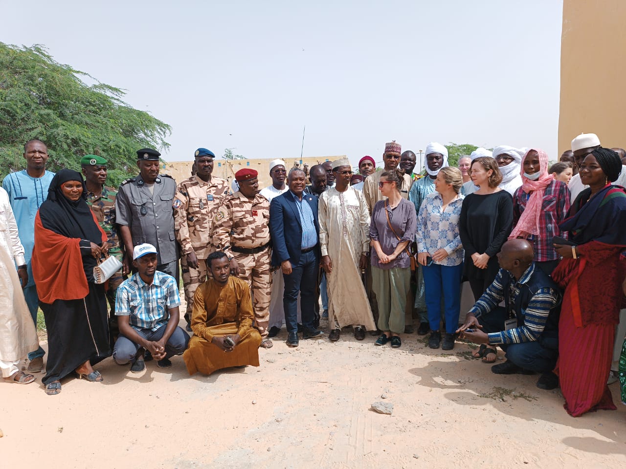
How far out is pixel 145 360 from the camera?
181 inches

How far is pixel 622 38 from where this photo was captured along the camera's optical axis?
8453 millimetres

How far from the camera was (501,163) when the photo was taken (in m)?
4.96

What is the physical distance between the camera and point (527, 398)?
3562 millimetres

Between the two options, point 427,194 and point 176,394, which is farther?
point 427,194

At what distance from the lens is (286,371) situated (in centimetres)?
431

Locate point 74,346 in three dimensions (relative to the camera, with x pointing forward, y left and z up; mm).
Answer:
(4082, 2245, -1057)

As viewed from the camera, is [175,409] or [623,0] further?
[623,0]

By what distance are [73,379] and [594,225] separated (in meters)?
4.72

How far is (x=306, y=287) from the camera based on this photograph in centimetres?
516

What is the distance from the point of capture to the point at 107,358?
15.4ft

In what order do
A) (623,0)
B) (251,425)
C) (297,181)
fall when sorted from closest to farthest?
(251,425) → (297,181) → (623,0)

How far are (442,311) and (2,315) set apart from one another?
182 inches

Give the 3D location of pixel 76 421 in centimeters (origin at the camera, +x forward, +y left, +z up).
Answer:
(339, 185, -147)

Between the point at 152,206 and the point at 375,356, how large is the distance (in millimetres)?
2858

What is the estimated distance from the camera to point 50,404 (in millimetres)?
3686

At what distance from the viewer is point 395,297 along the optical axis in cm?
492

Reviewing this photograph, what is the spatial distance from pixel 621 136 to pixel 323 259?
698 centimetres

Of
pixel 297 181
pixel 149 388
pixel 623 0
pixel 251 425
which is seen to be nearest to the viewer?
pixel 251 425

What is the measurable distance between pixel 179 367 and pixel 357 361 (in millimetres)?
1826

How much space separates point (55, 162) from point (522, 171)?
1233 cm

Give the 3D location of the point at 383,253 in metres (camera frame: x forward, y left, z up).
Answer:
(4.88, -0.79, -0.21)

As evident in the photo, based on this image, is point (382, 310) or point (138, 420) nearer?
point (138, 420)
